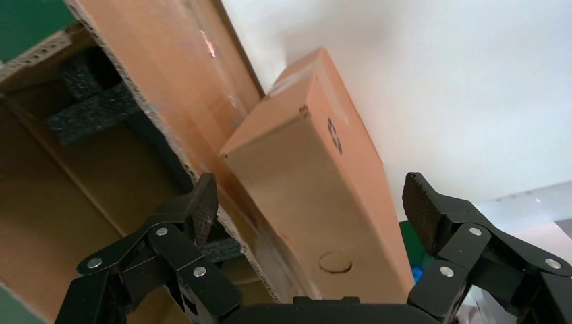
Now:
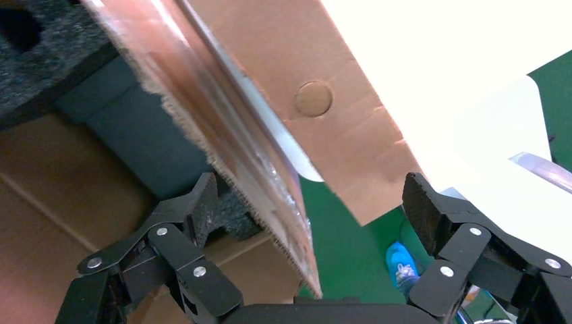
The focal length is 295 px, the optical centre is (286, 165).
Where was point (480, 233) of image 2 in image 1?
on the gripper
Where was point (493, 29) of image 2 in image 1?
[547, 132]
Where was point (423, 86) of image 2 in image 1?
[459, 171]
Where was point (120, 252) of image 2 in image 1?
on the gripper
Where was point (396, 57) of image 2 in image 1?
[436, 142]
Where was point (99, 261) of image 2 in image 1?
on the gripper
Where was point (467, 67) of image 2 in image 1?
[509, 162]
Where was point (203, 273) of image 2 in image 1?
on the gripper
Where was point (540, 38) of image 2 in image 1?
out of view
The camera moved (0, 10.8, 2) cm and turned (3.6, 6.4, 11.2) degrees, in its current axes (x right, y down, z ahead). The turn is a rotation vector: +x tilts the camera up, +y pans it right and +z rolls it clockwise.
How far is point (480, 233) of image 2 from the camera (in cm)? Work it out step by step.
Same point in image 1: it moves with the camera, so can't triangulate
Estimated depth ~ 10.3 cm
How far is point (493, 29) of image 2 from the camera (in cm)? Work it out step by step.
Same point in image 1: (547, 132)
Lens distortion: small
Without the rotation = (547, 132) rotated by (-3.6, -6.4, -11.2) degrees = (483, 110)
Disparity in y = 110 - 29 = 81 px
Pixels from centre = 110 - 165 = -55 px
Depth = (focal length * move down - pixels from centre * move ahead) / disparity = (295 * 10.8 - (-55) * 2) / 81 = (3186 - (-110)) / 81 = 3296 / 81 = 40.7 cm
